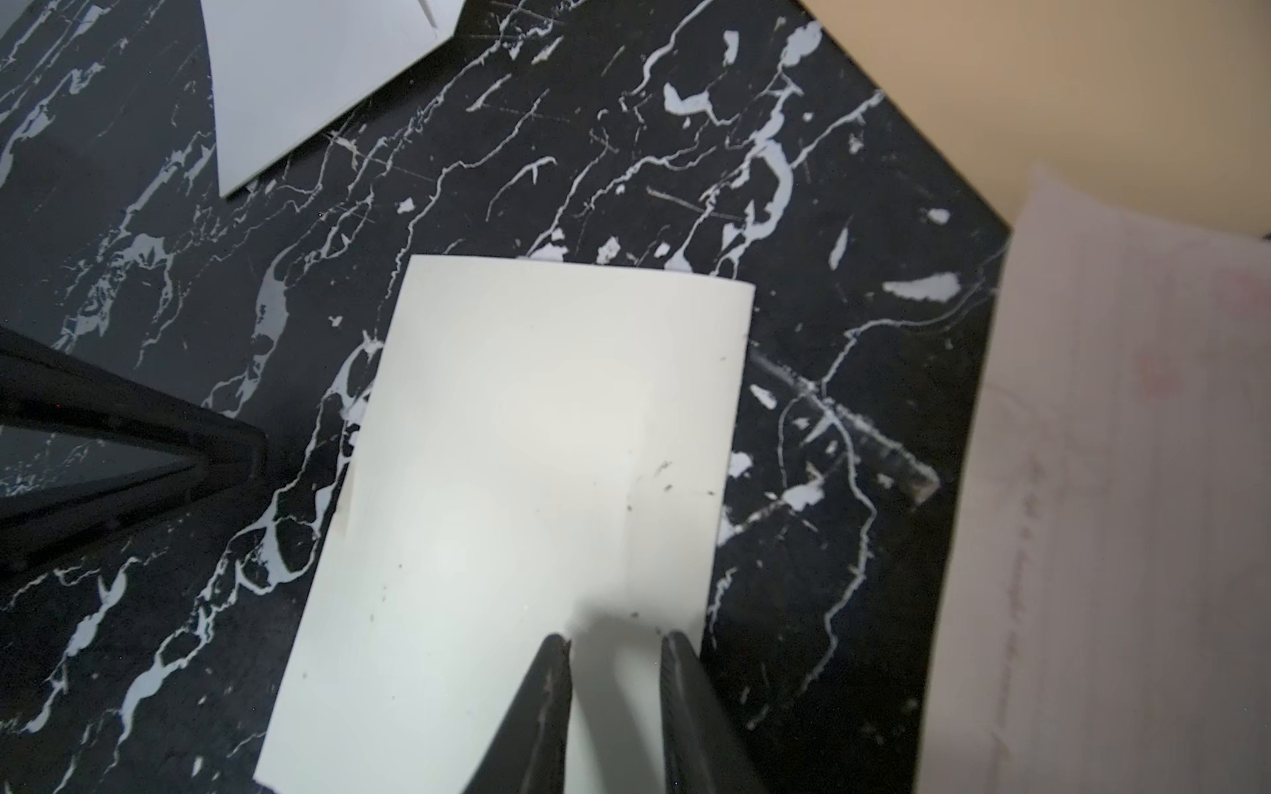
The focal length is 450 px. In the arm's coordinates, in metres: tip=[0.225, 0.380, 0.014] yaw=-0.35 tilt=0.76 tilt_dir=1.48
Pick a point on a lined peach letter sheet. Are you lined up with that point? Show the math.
Lined peach letter sheet: at (1101, 657)
Where the gripper would land if lowered straight down: (625, 649)
Error right in the picture ≈ 0.089 m
Error up in the picture ≈ 0.005 m
Picture right, in the arm's axes = (cos(yaw), sin(yaw)) = (cos(-0.35), sin(-0.35)) = (0.939, -0.343)
Picture up, in the arm's axes = (-sin(yaw), cos(yaw)) = (0.343, 0.939)
Move = error right × picture right + error up × picture up = 0.089 × (0.939, -0.343) + 0.005 × (0.343, 0.939) = (0.085, -0.026) m
Target = tip + move = (0.225, 0.380) + (0.085, -0.026) = (0.310, 0.354) m
Distance to move = √(0.085² + (-0.026)²) = 0.089 m
Lined up (within 0.02 m)? 0.089 ≥ 0.02, so no
